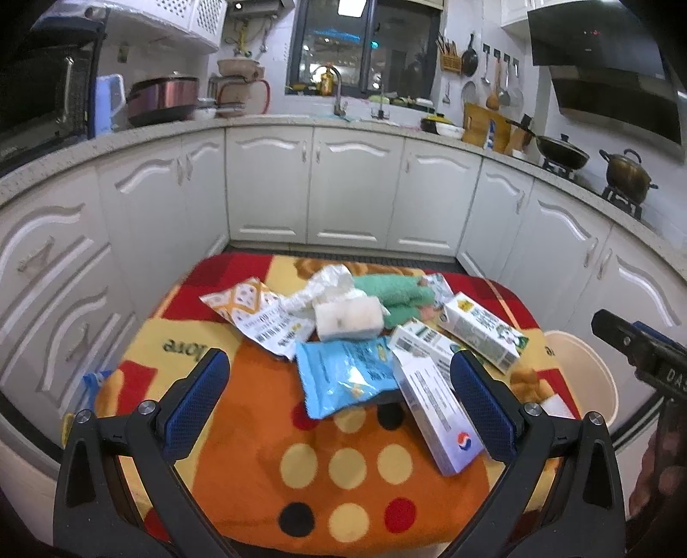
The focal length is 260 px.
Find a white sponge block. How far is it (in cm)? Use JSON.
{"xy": [354, 318], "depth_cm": 21.8}
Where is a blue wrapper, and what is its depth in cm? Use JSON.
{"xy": [342, 374], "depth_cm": 20.4}
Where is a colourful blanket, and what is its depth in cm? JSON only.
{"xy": [351, 483], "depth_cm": 16.3}
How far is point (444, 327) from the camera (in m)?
0.32
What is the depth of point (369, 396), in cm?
18.8
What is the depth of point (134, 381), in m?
0.20
